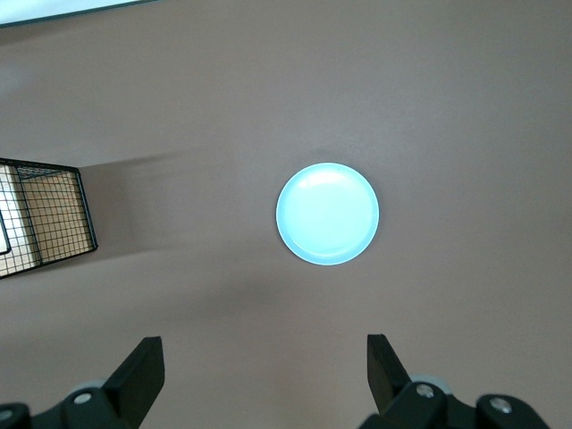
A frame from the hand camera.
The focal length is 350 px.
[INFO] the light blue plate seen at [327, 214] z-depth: 63.1 centimeters
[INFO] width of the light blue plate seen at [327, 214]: 18.4 centimeters
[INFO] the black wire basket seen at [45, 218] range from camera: 56.3 centimeters
